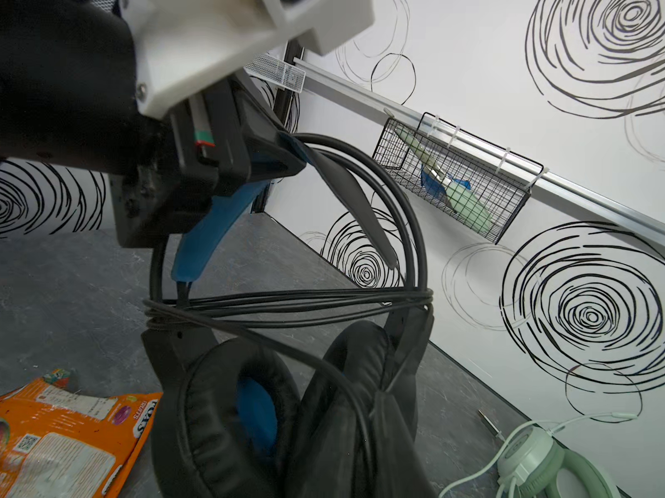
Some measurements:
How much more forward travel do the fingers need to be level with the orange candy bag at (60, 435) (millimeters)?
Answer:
95
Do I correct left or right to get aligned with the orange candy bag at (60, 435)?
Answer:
left
